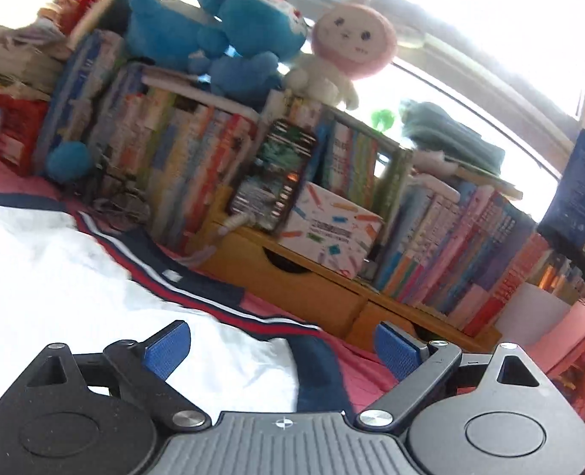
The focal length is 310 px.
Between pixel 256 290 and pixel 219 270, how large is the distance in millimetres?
57

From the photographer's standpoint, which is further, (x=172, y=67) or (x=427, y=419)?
(x=172, y=67)

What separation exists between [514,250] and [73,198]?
0.72m

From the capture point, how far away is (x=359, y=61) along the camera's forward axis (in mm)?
475

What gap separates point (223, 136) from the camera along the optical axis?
0.42 meters

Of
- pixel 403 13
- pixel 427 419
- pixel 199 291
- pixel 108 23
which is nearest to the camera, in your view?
pixel 427 419

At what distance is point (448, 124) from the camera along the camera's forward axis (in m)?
0.46

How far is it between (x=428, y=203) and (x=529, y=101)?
39.9 cm

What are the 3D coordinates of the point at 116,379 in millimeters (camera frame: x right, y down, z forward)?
(-46, 37, 69)

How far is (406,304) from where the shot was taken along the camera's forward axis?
1.487 ft

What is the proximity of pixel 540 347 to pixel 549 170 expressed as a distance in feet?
1.52

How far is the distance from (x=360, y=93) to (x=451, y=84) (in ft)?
0.66

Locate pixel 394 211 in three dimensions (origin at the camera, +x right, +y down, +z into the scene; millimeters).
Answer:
(152, -39, 460)

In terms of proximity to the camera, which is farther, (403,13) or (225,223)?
(403,13)

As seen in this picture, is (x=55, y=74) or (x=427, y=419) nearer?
(x=427, y=419)

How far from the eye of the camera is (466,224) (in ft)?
1.42

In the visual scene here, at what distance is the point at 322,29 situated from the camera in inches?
18.39

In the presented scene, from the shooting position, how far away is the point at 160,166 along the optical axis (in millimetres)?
475

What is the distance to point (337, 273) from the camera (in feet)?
1.42

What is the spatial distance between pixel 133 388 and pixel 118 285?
230 mm

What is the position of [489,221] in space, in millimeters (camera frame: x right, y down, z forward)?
(308, -27, 434)

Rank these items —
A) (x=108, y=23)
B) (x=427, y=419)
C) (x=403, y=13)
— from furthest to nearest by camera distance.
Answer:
(x=403, y=13)
(x=108, y=23)
(x=427, y=419)

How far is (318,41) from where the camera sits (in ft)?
1.56
